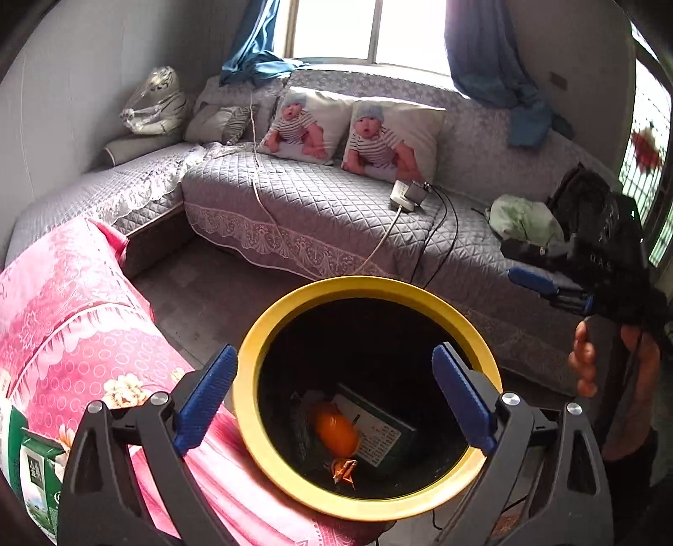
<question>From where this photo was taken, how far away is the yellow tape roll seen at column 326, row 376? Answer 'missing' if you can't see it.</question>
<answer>missing</answer>
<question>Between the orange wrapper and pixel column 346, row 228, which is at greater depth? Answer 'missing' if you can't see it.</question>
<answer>Pixel column 346, row 228</answer>
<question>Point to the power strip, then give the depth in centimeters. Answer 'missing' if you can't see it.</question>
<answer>column 406, row 195, 75.4 centimeters</answer>
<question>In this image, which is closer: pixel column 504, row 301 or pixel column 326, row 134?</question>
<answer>Pixel column 504, row 301</answer>
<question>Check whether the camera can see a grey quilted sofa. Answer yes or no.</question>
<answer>Yes</answer>
